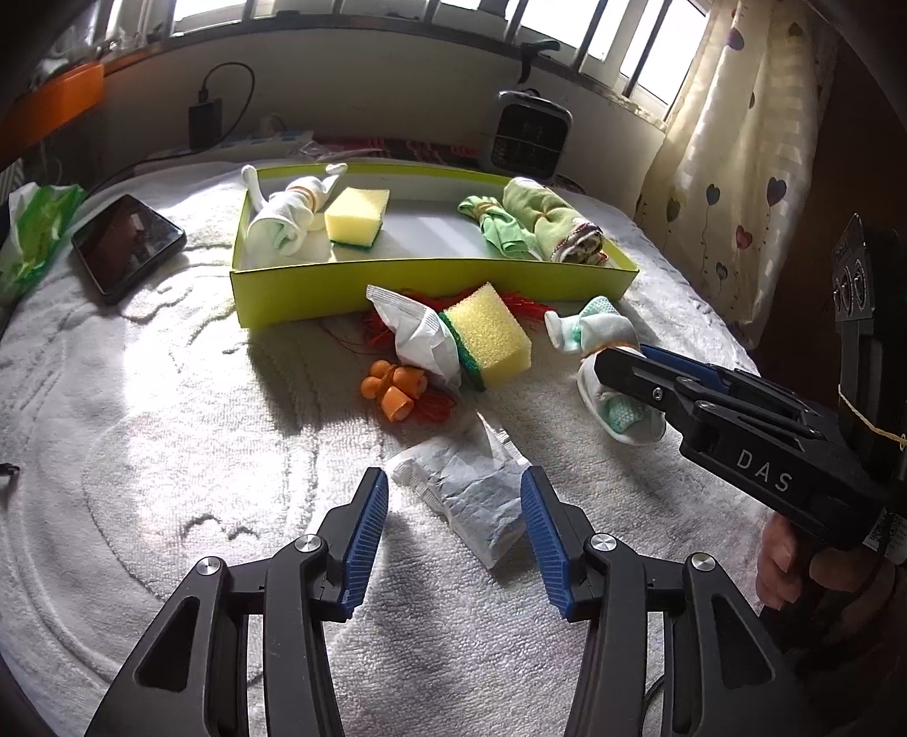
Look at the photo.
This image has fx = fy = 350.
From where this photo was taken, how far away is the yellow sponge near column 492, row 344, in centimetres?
14.4

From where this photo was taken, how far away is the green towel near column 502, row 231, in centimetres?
24.1

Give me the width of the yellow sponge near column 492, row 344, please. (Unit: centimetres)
2.9

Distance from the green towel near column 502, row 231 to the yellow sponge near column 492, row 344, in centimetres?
13.9

